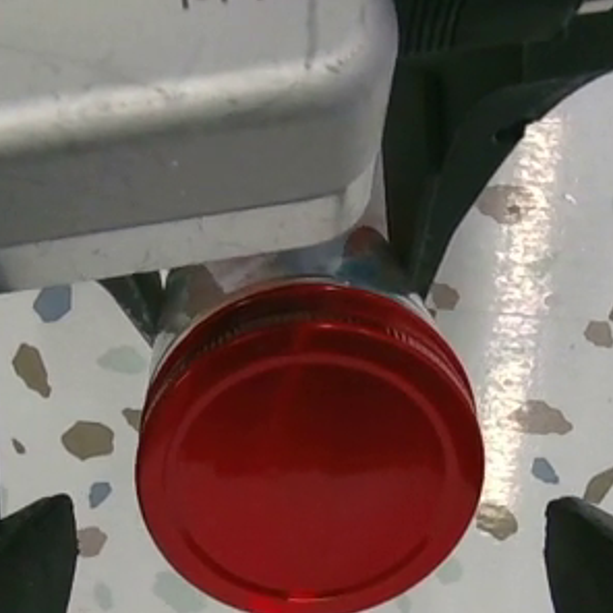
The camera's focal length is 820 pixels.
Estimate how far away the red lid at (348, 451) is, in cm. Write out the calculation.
Real size ≈ 5.9 cm
Endpoints: (139, 451), (481, 451)
Apparent size = 481 − 139 = 342 px
Distance from the camera = focal length × real size ÷ apparent size = 820 × 5.9 ÷ 342 = 14.1 cm
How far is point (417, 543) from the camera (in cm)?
15.1
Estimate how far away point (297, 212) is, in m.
0.068
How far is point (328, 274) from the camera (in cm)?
15.0
